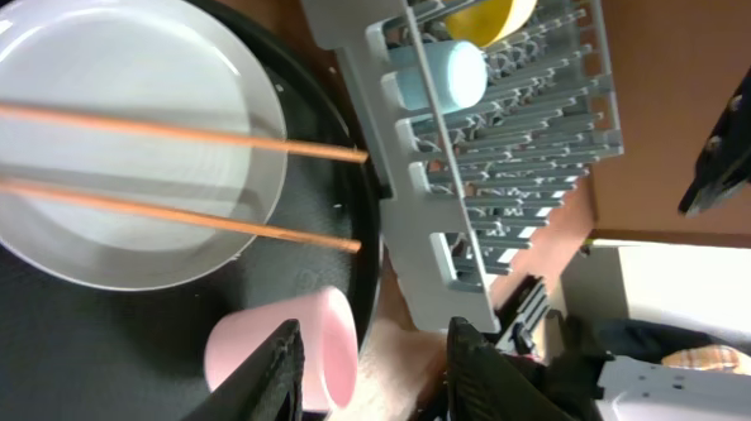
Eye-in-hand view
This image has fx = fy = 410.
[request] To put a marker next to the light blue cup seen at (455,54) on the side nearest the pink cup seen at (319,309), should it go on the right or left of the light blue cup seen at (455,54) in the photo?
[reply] left
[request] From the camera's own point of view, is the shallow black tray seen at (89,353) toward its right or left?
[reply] left
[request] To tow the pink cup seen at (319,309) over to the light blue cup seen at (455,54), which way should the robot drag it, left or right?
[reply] right
